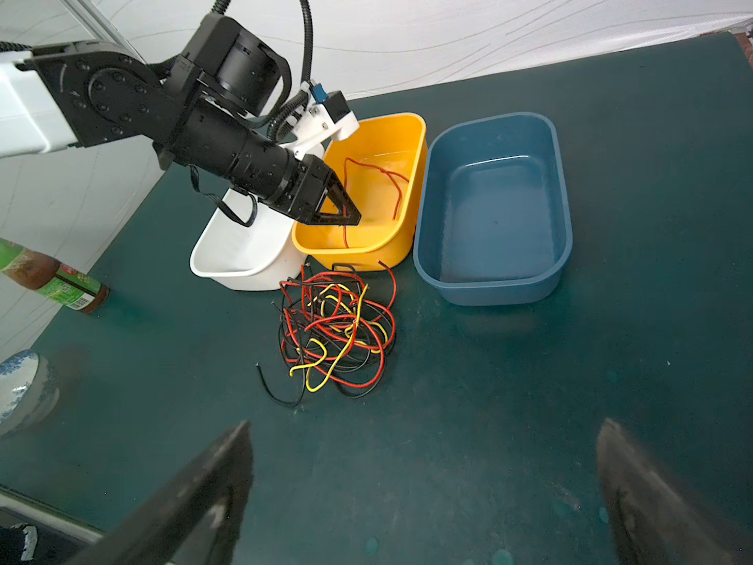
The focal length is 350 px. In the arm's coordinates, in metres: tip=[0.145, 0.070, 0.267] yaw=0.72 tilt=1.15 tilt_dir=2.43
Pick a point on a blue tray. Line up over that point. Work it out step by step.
Blue tray: at (495, 229)
Where the gripper would land: (512, 502)
Gap right in the picture: about 0.022 m, ignoring height (the point only appears left of the landing spot because of the viewpoint)
Gap up in the picture: about 0.266 m
Picture right, in the arm's axes = (cos(yaw), sin(yaw)) = (cos(0.72), sin(0.72)) = (0.752, 0.659)
Picture up, in the arm's axes = (-sin(yaw), cos(yaw)) = (-0.659, 0.752)
Move = gap right * picture right + gap up * picture up = 0.022 * (0.752, 0.659) + 0.266 * (-0.659, 0.752) = (-0.159, 0.215) m
Goal = tip + move = (0.145, 0.070) + (-0.159, 0.215) = (-0.014, 0.285) m
Length of the move = sqrt((-0.159)^2 + 0.215^2) = 0.267 m
Already lined up (within 0.02 m)? 0.267 >= 0.02, so no
